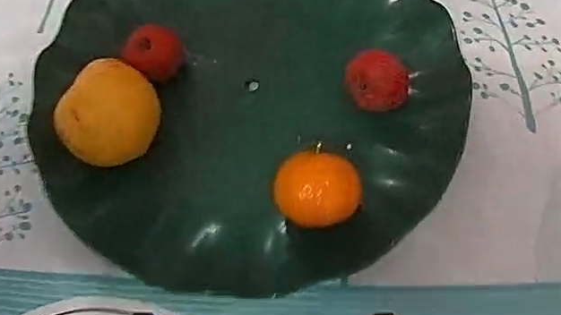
Prompt: Is the left half of the image free of the yellow fruit located at (107,115)?
Response: no

Prompt: Would someone be mistaken to describe the wavy-rimmed dark green plastic dish located at (271,6) as smaller than the orange located at (316,188)?
Response: yes

Prompt: To make the yellow fruit located at (107,115) bump the orange located at (316,188) by a sideways shove, should the shove go rightward or leftward, as the camera sees it?
Response: rightward

Prompt: Picture a shutter sliding up over the image from the bottom. Which gets covered first: the orange located at (316,188) or the yellow fruit located at (107,115)?
Response: the orange

Prompt: Would a photo of the orange located at (316,188) taken from the same distance as one of the wavy-rimmed dark green plastic dish located at (271,6) show it larger?
Response: no

